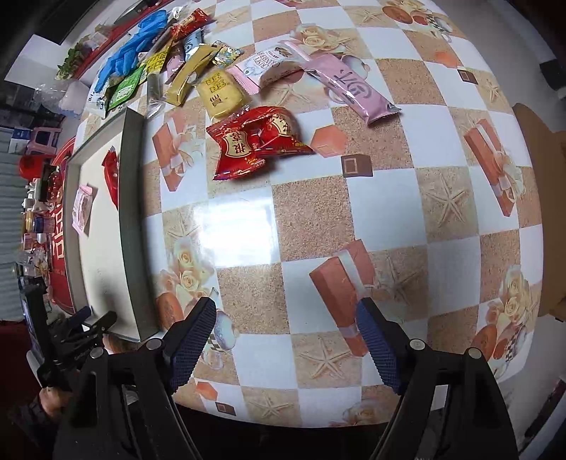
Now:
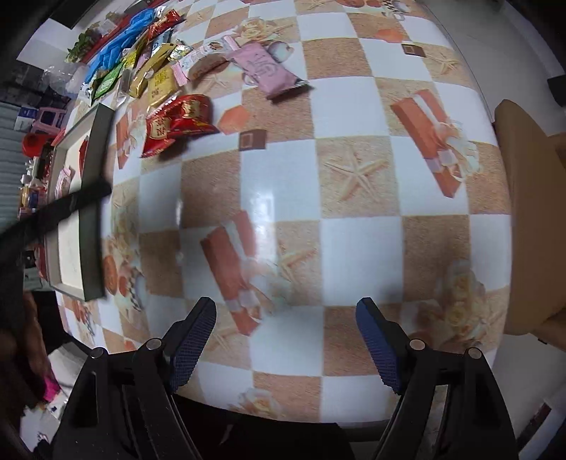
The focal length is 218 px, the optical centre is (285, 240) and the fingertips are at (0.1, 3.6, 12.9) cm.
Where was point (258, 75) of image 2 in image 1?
[352, 95]
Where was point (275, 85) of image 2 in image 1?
[373, 108]
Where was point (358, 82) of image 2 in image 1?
[436, 111]
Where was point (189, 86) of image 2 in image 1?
[257, 95]
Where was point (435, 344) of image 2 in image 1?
[498, 333]
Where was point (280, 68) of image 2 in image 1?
[372, 89]
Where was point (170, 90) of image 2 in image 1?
[240, 98]
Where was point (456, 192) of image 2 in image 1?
[511, 211]
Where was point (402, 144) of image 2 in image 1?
[476, 173]
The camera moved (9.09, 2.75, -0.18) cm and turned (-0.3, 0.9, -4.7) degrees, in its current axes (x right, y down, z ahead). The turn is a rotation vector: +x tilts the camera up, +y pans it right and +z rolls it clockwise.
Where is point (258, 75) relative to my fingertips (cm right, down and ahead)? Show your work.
In image 1: (352, 95)
Lens distortion: too large to triangulate
Depth ~ 15.6 cm
Right of the camera ~ -2.4 cm
Down from the camera ~ -15.0 cm
Offset = (right, down, depth) - fingertips = (-2.4, -15.0, 15.6) - (0.1, 3.6, 12.9) = (-2.5, -18.6, 2.7) cm
Between the fingers? no
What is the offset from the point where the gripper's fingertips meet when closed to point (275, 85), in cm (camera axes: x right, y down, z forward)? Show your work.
In image 1: (373, 108)
Lens distortion: too large to triangulate
Depth ~ 15.4 cm
Right of the camera ~ -0.9 cm
Down from the camera ~ -13.4 cm
Offset = (right, down, depth) - fingertips = (-0.9, -13.4, 15.4) - (0.1, 3.6, 12.9) = (-1.0, -17.0, 2.5) cm
Between the fingers? no
